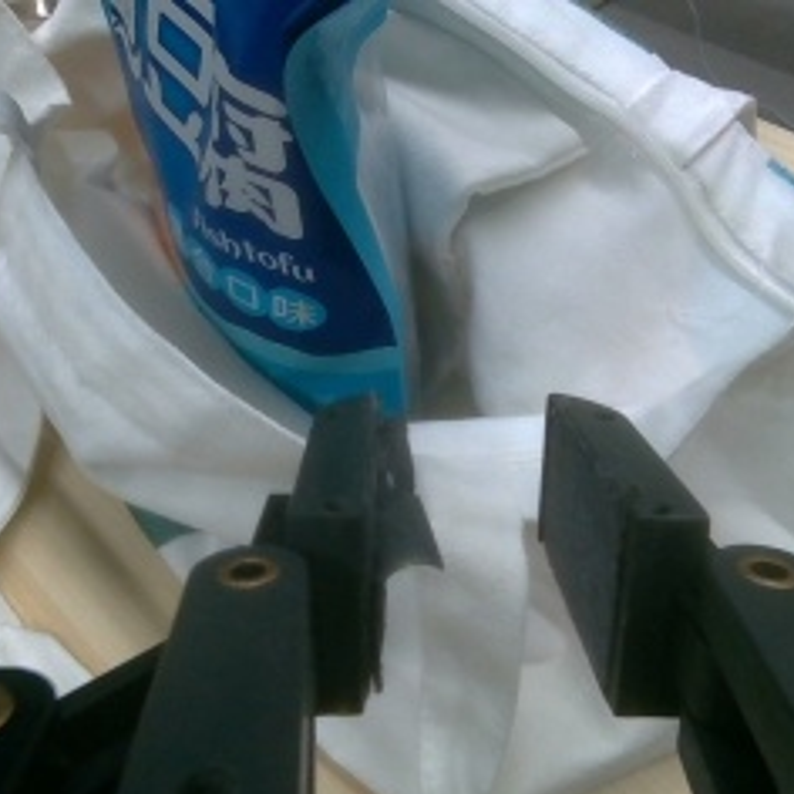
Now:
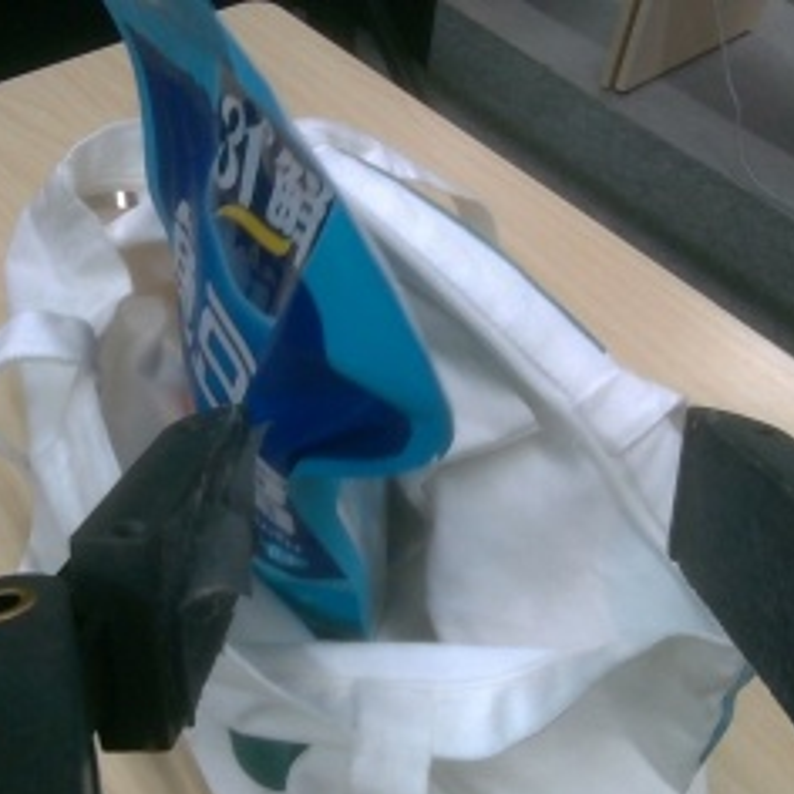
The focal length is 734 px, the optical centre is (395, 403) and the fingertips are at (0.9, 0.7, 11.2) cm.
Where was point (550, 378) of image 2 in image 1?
[590, 82]
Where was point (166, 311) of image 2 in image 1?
[118, 142]
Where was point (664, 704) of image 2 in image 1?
[791, 435]
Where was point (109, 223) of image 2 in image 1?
[32, 30]
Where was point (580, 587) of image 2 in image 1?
[659, 345]
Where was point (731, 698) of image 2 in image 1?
out of view
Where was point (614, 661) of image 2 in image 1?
[714, 392]
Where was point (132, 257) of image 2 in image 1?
[66, 69]
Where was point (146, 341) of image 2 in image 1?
[97, 164]
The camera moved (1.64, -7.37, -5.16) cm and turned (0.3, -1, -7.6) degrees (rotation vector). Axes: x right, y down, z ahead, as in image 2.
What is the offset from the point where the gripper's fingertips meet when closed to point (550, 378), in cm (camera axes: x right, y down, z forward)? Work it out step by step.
Match in image 1: (590, 82)
Lens distortion: small
With the camera's turn undone = (590, 82) rotated by (-0.3, 1, 7.6) degrees = (644, 114)
Disparity in y = 114 - 378 = -264 px
Pixels from centre = 114 - 403 = -289 px
Depth = (focal length · move down - pixels from centre · move ahead) / disparity = (734 · (-7.37) - (-289) · (-5.16)) / (-264) = (-5409.58 - 1491.24) / (-264) = -6900.82 / (-264) = 26.1 cm
Right of the camera = (x - centre x) · depth / focal length = (550 - 395) · 26.1 / 734 = 5.5 cm
Down from the camera = (y - centre y) · depth / focal length = (378 - 403) · 26.1 / 734 = -0.9 cm
Offset = (right, down, depth) - fingertips = (5.5, -0.9, 26.1) - (0.9, 0.7, 11.2) = (4.6, -1.6, 14.9) cm
Between the fingers? no
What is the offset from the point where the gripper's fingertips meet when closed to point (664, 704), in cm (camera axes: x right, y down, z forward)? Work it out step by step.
Match in image 1: (791, 435)
Lens distortion: small
With the camera's turn undone = (791, 435) rotated by (-0.3, 1, 7.6) degrees = (800, 493)
Disparity in y = 493 - 704 = -211 px
Pixels from centre = 493 - 403 = 90 px
Depth = (focal length · move down - pixels from centre · move ahead) / disparity = (734 · (-7.37) - 90 · (-5.16)) / (-211) = (-5409.58 - (-464.4)) / (-211) = -4945.18 / (-211) = 23.4 cm
Right of the camera = (x - centre x) · depth / focal length = (664 - 395) · 23.4 / 734 = 8.6 cm
Down from the camera = (y - centre y) · depth / focal length = (704 - 403) · 23.4 / 734 = 9.6 cm
Offset = (right, down, depth) - fingertips = (8.6, 9.6, 23.4) - (0.9, 0.7, 11.2) = (7.7, 8.9, 12.2) cm
Between the fingers? no
